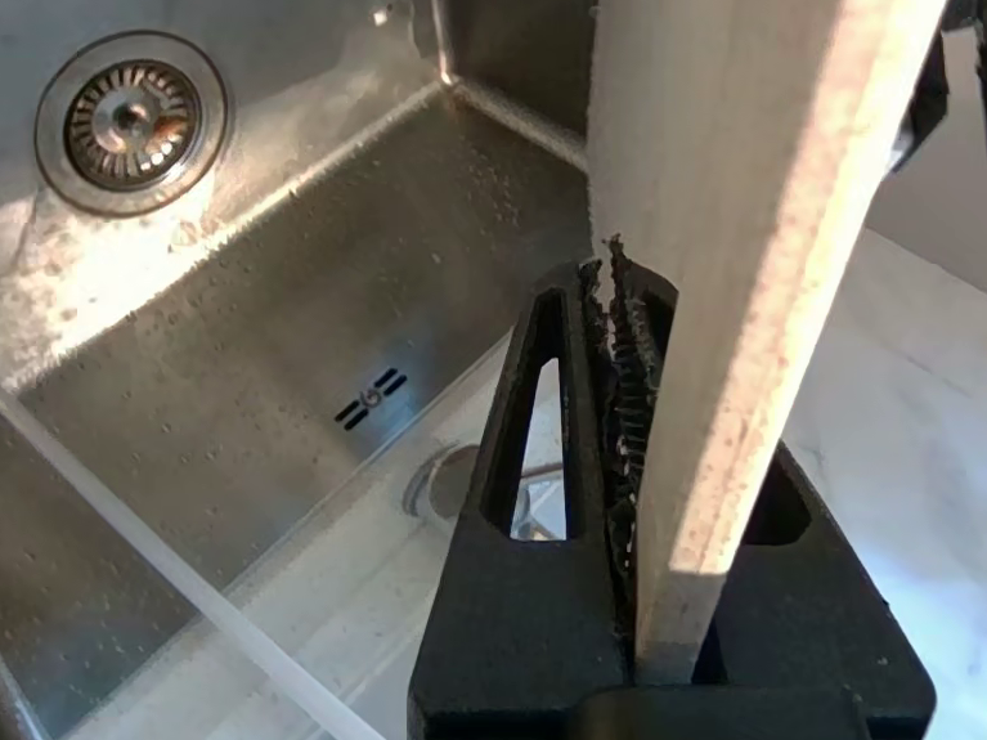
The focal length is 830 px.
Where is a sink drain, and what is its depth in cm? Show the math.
Pixel: (133, 107)
Edges: (36, 123), (224, 123)
Span in pixels = 224 - 36 = 188 px
Real span ≈ 11.0 cm
Depth = focal length * real span / span in pixels = 830 * 11.0 / 188 = 48.6 cm
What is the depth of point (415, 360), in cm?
52.6
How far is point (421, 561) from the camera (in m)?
0.535
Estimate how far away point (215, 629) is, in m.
0.442
